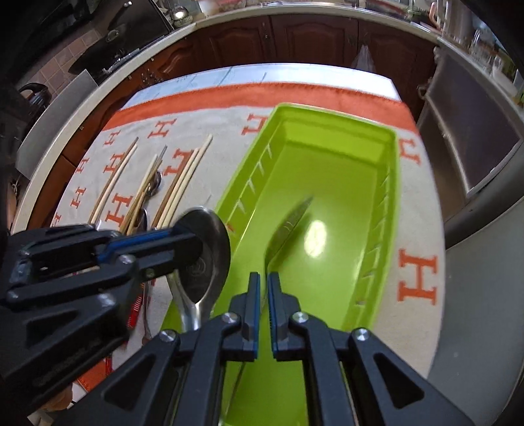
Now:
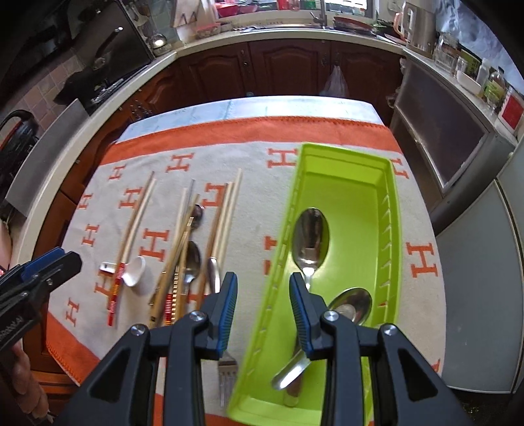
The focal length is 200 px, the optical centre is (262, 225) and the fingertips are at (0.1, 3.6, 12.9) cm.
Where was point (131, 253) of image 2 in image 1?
[100, 216]
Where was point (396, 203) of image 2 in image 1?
[396, 189]
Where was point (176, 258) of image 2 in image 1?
[126, 225]
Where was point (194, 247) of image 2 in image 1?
[144, 216]
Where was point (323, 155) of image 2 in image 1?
[308, 121]
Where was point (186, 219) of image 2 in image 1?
[145, 185]
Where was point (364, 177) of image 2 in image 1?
[363, 152]
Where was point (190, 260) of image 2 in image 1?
[137, 228]
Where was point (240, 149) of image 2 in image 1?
[220, 115]
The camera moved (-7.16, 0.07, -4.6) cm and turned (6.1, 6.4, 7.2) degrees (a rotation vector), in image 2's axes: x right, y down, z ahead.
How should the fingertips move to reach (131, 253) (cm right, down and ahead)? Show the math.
In image 1: (100, 216)
Lens distortion: too large to triangulate
Estimated depth ~ 24.0 cm
Right of the camera ~ -18.7 cm
Down from the camera ~ 3.9 cm
From the fingertips = (right, down, depth) - fingertips = (-18.7, 3.9, 24.0) - (0.1, 3.6, 12.9) = (-18.8, 0.3, 11.1) cm
Between the fingers? no
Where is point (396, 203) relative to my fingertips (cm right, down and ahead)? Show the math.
In image 1: (396, 189)
Lens distortion: too large to triangulate
Estimated depth ~ 17.5 cm
Right of the camera ~ 14.0 cm
Down from the camera ~ -2.3 cm
From the fingertips = (right, down, depth) - fingertips = (14.0, -2.3, 17.5) - (0.1, 3.6, 12.9) = (13.9, -5.9, 4.6) cm
Between the fingers? no
